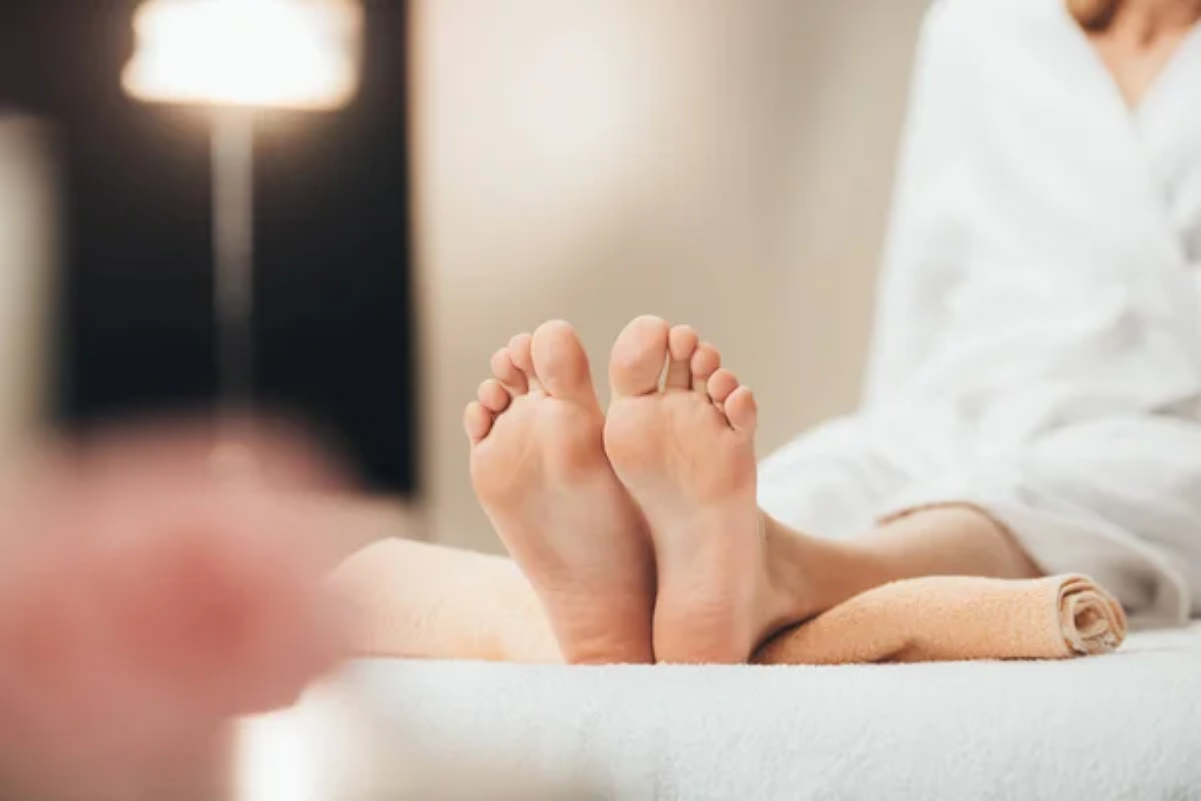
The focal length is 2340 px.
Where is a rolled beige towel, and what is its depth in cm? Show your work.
Location: (957, 623)
Edges: (761, 647), (1121, 611)
Apparent span = √((1121 − 761)² + (647 − 611)²) = 362 px
True span ≈ 26.0 cm
Depth = focal length × true span ÷ apparent span = 2340 × 26.0 ÷ 362 = 168.1 cm
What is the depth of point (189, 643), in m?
0.978
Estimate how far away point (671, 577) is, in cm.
173.5
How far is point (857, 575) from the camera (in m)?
1.885
